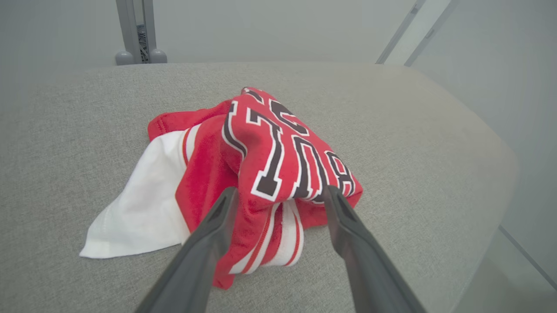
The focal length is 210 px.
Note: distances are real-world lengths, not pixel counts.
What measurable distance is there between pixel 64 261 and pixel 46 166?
0.277 feet

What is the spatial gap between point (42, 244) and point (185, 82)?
7.47 inches

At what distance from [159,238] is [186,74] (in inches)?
7.56

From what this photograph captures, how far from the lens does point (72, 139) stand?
0.178 metres

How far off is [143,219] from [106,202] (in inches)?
1.36

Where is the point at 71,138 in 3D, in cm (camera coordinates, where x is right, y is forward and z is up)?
(-17.8, 17.8, 3.1)

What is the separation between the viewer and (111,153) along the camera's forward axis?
175 mm

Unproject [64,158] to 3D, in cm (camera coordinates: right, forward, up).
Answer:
(-17.4, 16.9, 1.3)

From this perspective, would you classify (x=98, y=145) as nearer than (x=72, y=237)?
No

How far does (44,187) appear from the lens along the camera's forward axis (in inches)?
6.17

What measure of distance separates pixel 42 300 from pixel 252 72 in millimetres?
290

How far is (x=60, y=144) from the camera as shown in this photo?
0.175m

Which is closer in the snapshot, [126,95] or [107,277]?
[107,277]

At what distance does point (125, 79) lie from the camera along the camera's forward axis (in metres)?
0.226

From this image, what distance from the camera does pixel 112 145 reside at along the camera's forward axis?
179 mm

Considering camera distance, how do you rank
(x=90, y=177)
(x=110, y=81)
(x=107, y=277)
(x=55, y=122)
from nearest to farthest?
(x=107, y=277) → (x=90, y=177) → (x=55, y=122) → (x=110, y=81)

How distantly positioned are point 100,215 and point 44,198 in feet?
0.166

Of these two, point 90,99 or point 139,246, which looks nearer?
point 139,246

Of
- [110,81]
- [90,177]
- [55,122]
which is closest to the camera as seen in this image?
[90,177]

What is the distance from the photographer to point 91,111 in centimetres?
19.5

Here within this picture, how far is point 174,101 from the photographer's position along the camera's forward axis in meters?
0.218

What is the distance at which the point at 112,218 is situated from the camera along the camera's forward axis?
145 millimetres

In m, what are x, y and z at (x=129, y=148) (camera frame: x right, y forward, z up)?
(-0.127, 0.179, 0.022)
